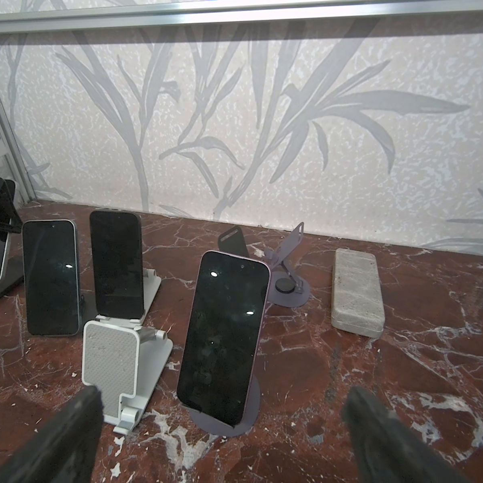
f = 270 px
I need to line up with the black phone near 234,279. How far sideways?
right 1.1 centimeters
I need to line up with the lilac round-based stand near 202,423. How far sideways?
left 2.2 centimeters
I need to line up with the white phone stand near 126,351. How far sideways?
left 9.8 centimeters
Looking at the wrist feed, should the fingers be moved up or down to point at the lilac round-based stand near 202,423?
down
How much further along its pointing direction must the tool tip go to reach the level of the black phone near 234,279?
15.5 centimeters
What distance along the pointing axis separates the jaws from the lilac round-based stand near 202,423?
11.9 centimeters
